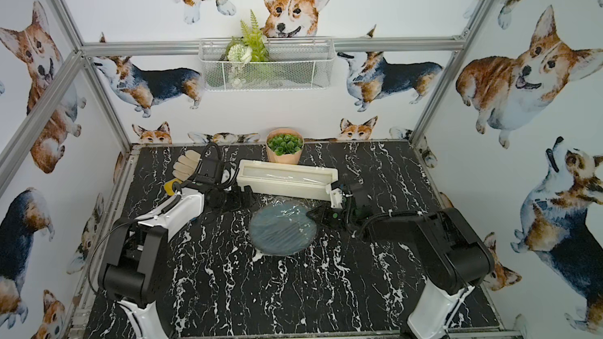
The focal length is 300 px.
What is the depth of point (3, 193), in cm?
61.7
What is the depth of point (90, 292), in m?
0.886
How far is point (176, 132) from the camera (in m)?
1.242
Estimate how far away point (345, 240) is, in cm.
96.3
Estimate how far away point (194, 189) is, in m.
0.687
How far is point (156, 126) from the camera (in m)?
1.204
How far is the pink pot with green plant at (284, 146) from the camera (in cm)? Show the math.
Endpoints: (266, 146), (302, 146)
Physical size ~ 12.5 cm
Size in the image = 302 - 266 = 36 px
Depth = focal length * physical size / size in the image = 300 * 12.5 / 36 = 104.2 cm
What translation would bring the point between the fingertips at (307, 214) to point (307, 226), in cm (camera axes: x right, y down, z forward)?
-0.6, 3.3, -2.8
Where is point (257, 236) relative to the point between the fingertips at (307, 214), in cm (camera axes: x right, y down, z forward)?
-16.4, 6.2, -3.7
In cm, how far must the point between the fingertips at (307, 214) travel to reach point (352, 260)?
19.3
